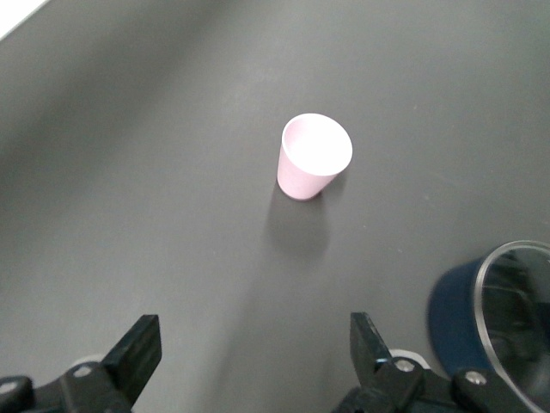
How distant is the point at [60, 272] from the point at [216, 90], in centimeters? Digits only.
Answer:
28.7
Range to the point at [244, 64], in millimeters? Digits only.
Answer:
480
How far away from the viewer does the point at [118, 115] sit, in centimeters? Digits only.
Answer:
40.5
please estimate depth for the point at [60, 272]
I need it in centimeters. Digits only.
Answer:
32.2
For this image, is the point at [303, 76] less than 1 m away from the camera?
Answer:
Yep.
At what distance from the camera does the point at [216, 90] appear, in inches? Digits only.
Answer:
17.7
